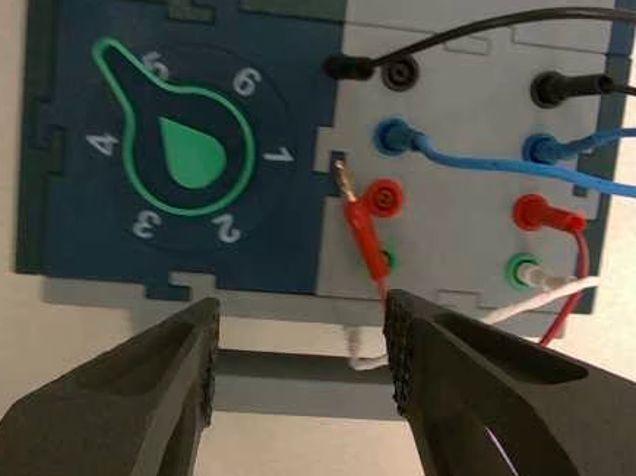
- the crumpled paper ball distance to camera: No crumpled paper ball visible
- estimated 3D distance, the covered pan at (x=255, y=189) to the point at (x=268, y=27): Not in this picture
- pixel of the white lead: (x=546, y=291)
- closest to lens, the point at (x=293, y=215) or the green knob: The green knob
